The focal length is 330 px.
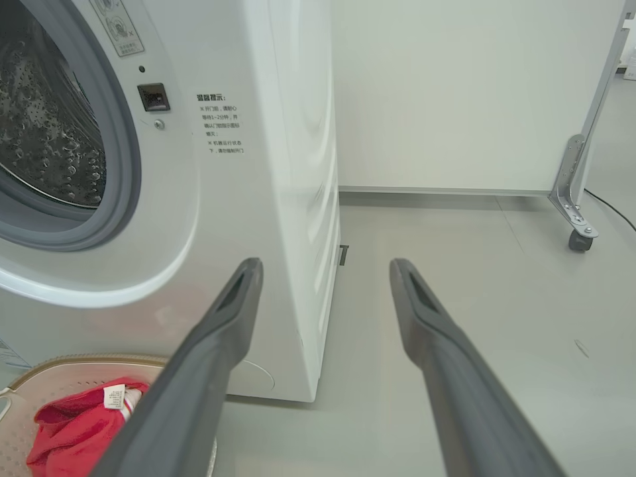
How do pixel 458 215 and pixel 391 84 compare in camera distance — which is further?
pixel 458 215

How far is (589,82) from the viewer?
2.181 feet

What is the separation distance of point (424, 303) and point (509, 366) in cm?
56.1

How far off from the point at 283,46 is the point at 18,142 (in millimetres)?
459

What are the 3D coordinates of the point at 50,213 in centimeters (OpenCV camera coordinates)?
(-35.0, -3.2, 40.9)

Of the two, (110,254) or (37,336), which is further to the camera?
(37,336)

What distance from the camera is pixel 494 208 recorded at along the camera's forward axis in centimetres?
91.7

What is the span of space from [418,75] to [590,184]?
0.702 metres

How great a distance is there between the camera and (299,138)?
0.330 m

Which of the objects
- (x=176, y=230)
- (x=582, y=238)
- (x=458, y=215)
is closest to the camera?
(x=176, y=230)

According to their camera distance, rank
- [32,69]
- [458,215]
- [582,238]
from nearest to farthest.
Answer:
[32,69]
[582,238]
[458,215]

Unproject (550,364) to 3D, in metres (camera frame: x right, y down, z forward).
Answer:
(0.380, 0.206, 0.528)

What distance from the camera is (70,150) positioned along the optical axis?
54.4 centimetres

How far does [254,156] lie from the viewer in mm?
247

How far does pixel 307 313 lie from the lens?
0.396 meters

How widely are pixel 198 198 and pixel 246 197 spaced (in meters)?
0.044

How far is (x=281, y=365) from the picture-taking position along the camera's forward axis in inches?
16.40

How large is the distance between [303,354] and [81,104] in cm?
58.6

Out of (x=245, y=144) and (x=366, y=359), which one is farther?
(x=366, y=359)

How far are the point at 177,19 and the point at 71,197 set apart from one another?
0.373m

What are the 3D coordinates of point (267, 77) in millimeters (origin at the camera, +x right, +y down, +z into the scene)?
(-36, -113, 228)

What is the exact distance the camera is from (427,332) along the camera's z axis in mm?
77

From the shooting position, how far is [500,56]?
2.183 feet
